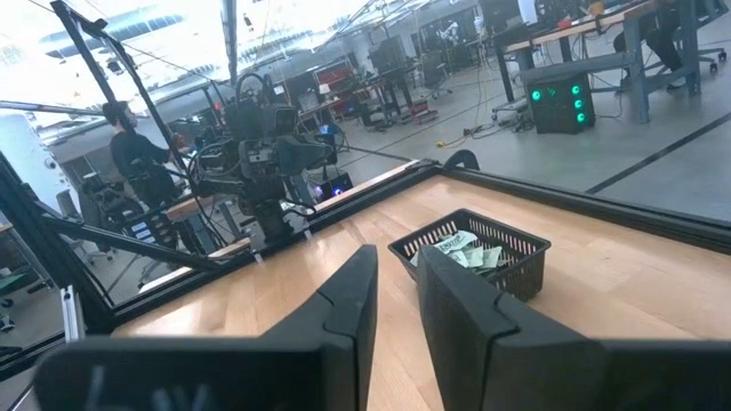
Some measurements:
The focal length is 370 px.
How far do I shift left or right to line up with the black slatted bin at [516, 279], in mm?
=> Should be 129mm right.
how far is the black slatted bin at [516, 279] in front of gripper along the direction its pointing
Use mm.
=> 199mm ahead.
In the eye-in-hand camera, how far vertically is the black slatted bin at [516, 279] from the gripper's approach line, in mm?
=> Offset is 126mm down.
